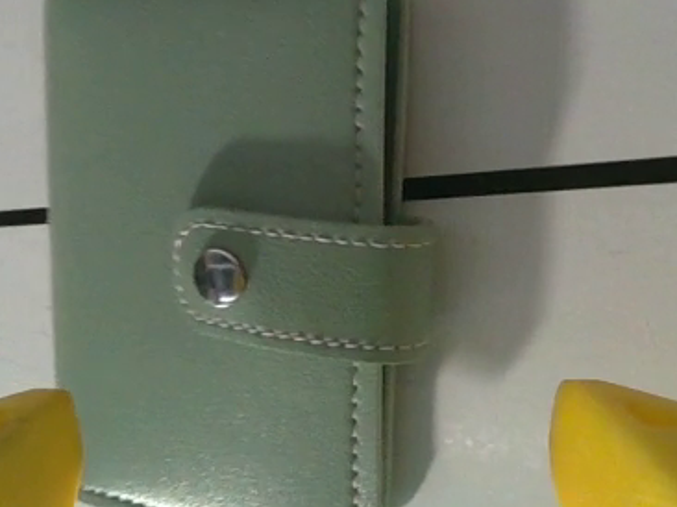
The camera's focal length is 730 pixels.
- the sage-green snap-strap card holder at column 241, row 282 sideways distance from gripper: 11 millimeters left
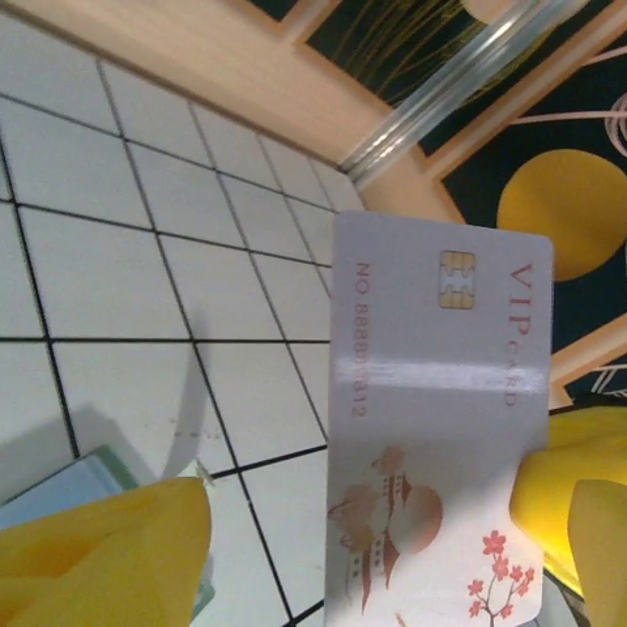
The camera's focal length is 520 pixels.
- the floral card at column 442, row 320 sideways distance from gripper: 11 millimeters right
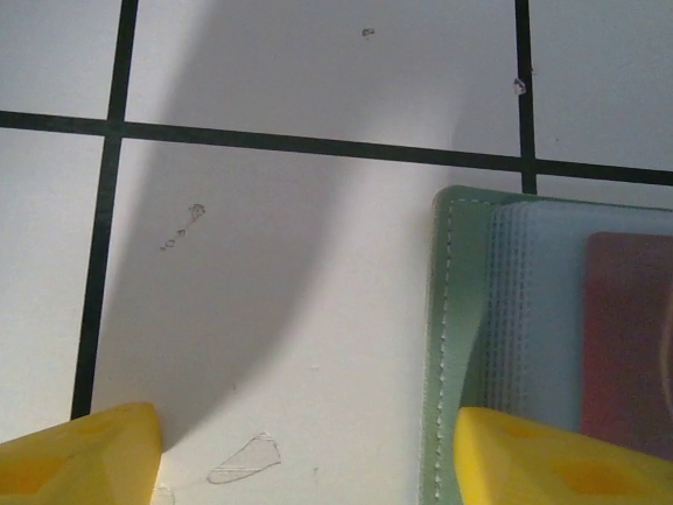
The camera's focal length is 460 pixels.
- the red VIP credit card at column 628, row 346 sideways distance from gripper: 68 millimeters right
